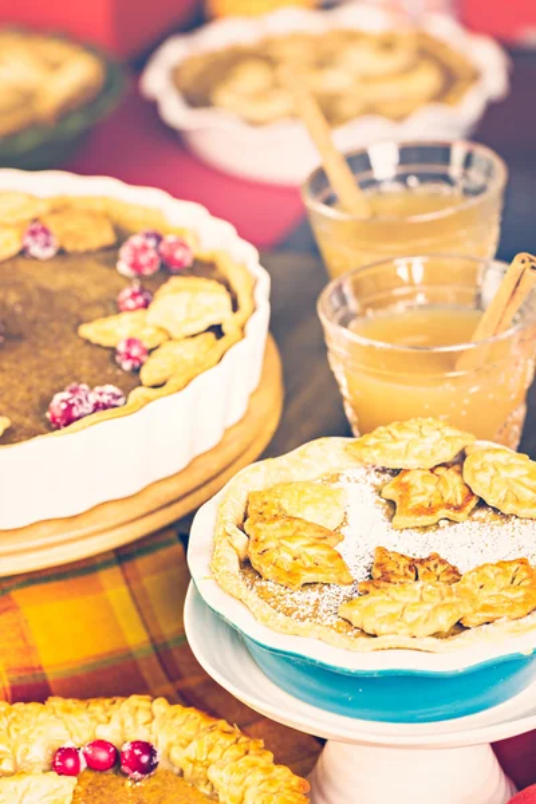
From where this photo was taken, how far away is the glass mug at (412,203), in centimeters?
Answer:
98.2 centimeters
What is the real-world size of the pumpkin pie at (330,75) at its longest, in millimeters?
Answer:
192 millimeters
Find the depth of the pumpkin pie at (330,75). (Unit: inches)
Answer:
46.6 inches
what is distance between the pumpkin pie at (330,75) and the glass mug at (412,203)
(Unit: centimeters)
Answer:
22.9 centimeters
